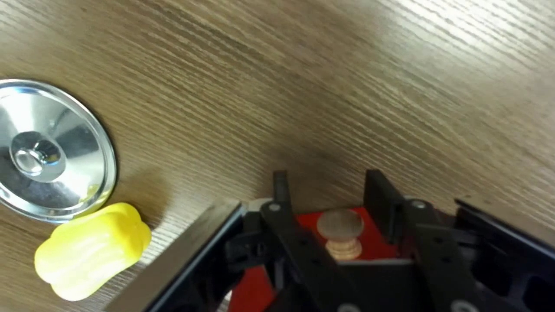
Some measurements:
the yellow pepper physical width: 44 mm
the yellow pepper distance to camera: 192 mm
